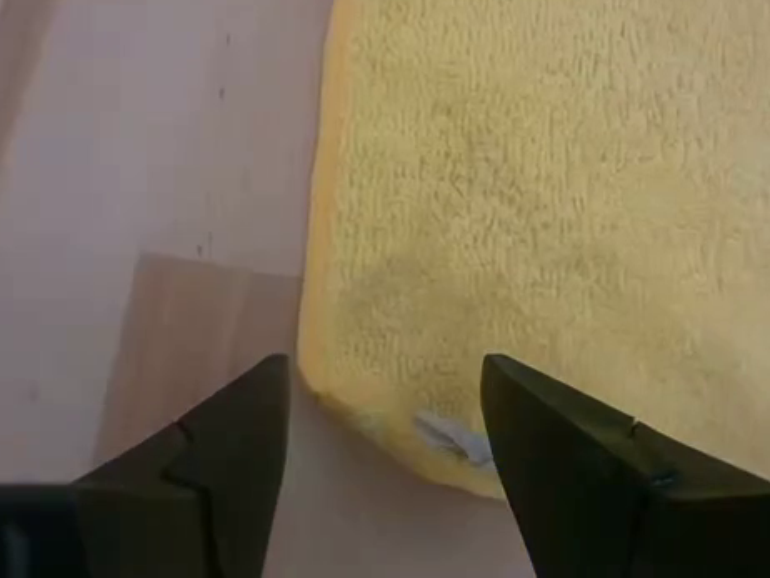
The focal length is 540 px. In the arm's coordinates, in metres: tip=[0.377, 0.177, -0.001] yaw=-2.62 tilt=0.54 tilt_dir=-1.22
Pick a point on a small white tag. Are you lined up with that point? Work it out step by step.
Small white tag: at (449, 437)
Going straight down, the gripper lands at: (377, 372)
Offset right in the image ≈ 0.015 m
Offset up in the image ≈ -0.013 m
Image right, in the arm's axes = (cos(yaw), sin(yaw)) = (cos(-2.62), sin(-2.62)) = (-0.867, -0.498)
Image up, in the arm's axes = (-sin(yaw), cos(yaw)) = (0.498, -0.867)
Move = offset right × image right + offset up × image up = 0.015 × (-0.867, -0.498) + (-0.013) × (0.498, -0.867) = (-0.019, 0.004) m
New position = tip + move = (0.377, 0.177) + (-0.019, 0.004) = (0.358, 0.181) m
Length of the move = √((-0.019)² + 0.004²) = 0.019 m
Lined up (within 0.02 m)? 0.019 < 0.02, so yes
